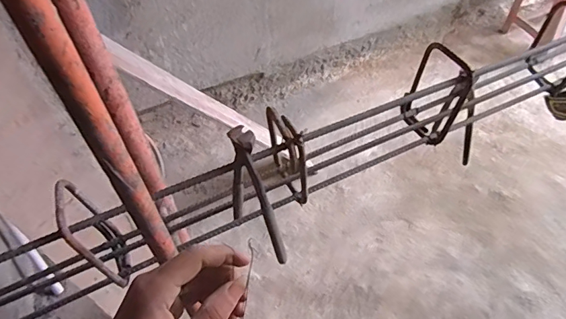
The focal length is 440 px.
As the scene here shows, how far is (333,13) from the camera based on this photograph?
2.178 m

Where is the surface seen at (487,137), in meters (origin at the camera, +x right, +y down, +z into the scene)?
(0.980, -0.105, 2.094)

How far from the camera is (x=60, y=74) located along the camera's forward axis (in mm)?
279

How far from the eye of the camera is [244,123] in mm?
1709

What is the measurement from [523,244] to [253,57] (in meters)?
1.417

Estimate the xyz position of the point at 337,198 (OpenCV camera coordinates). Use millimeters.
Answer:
(237, 170, 1885)

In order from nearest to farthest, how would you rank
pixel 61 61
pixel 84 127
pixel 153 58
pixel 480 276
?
pixel 61 61 → pixel 84 127 → pixel 480 276 → pixel 153 58

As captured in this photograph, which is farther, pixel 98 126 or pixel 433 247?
pixel 433 247

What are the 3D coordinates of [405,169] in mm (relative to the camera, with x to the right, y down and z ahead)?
(561, 45, 2004)

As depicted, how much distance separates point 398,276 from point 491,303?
1.099 ft

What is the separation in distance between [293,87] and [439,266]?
1.209 metres

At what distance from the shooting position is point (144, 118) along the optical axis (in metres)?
2.031

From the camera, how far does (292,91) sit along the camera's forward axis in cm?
238.8

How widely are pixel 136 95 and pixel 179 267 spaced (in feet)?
5.746

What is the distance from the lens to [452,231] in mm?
1760

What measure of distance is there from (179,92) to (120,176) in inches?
42.25

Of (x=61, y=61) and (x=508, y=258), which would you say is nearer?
(x=61, y=61)

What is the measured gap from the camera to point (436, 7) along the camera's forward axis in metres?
2.537

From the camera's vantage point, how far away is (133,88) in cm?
187.0

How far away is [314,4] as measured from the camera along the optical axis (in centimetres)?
209.9

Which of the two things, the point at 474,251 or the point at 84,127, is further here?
the point at 474,251

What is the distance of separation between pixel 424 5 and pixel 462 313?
1.717 meters

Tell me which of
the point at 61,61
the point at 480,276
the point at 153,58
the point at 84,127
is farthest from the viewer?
the point at 153,58
